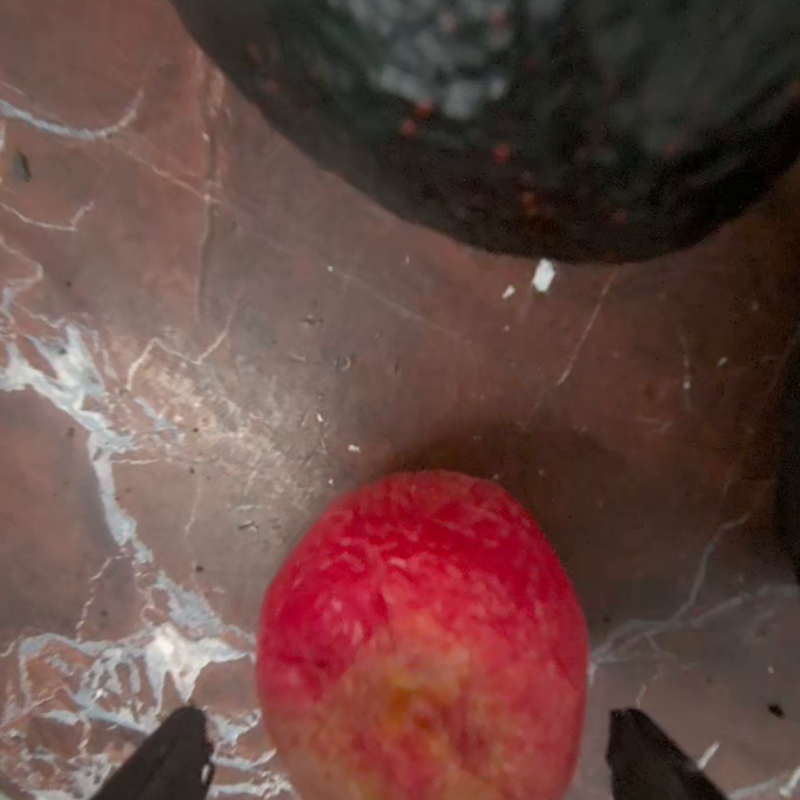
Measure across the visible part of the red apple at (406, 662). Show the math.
Actual size ≈ 4.8 cm
Edges: (257, 653), (587, 674)
Size in the image = √((587 − 257)² + (674 − 653)²) = 331 px
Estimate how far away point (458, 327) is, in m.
0.105
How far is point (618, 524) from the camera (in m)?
0.109
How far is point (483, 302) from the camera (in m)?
0.103
